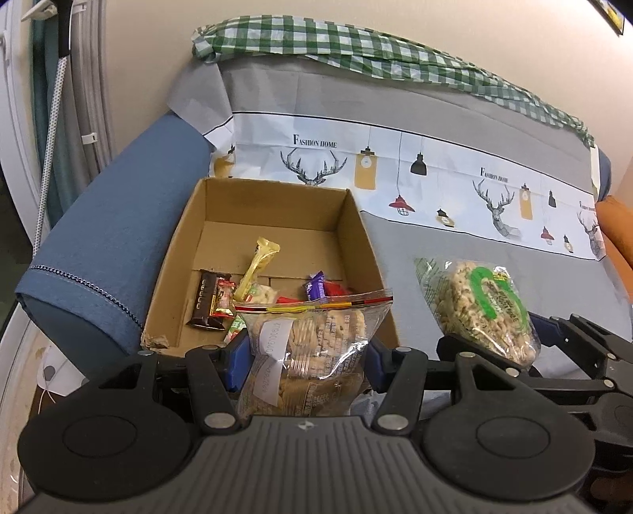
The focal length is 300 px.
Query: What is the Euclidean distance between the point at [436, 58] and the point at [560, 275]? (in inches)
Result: 30.4in
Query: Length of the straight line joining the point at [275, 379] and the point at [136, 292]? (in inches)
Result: 10.9in
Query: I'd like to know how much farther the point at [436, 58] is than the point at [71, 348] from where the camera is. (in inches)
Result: 14.8in
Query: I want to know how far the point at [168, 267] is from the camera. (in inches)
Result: 13.9in
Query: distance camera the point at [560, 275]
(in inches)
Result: 26.8in
